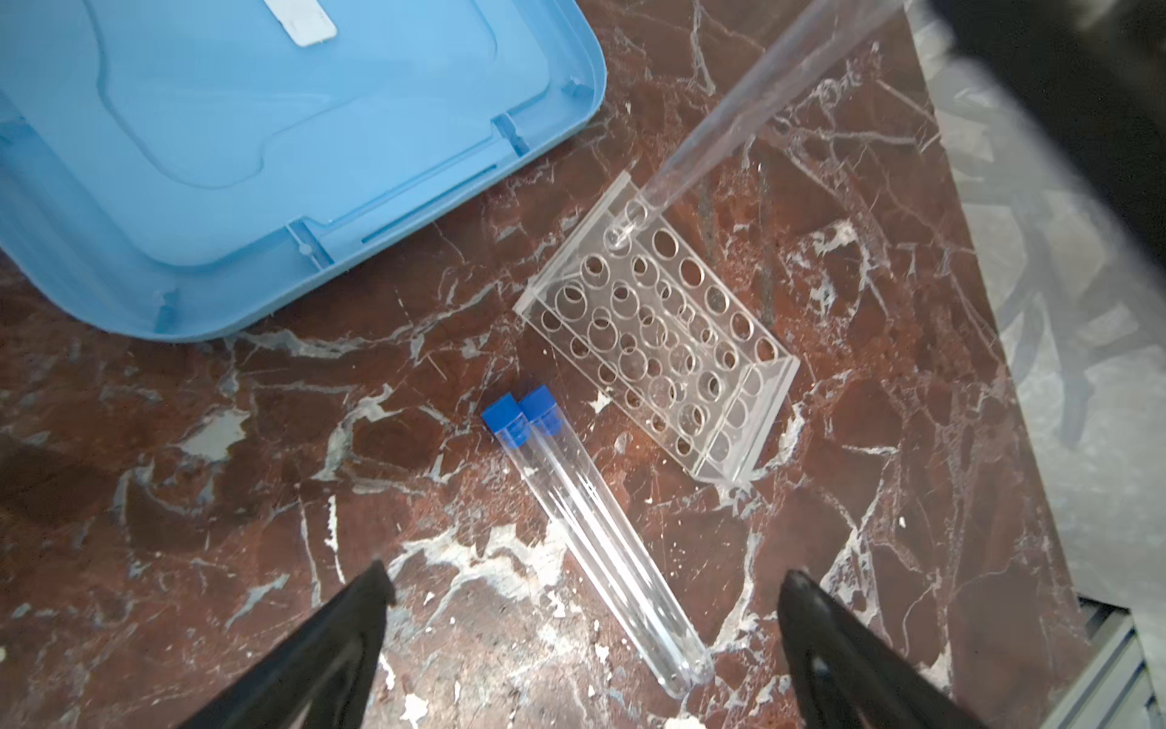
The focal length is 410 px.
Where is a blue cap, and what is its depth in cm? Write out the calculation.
Location: (540, 408)
Edges: (530, 393), (556, 433)
Size in the image = √((556 − 530)² + (433 − 393)²) = 48 px
Real size ≈ 2.1 cm
Distance = focal length × real size ÷ size in the image = 410 × 2.1 ÷ 48 = 17.9 cm
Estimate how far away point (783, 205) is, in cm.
28.5
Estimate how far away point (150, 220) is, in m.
0.15
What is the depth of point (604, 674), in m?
0.19
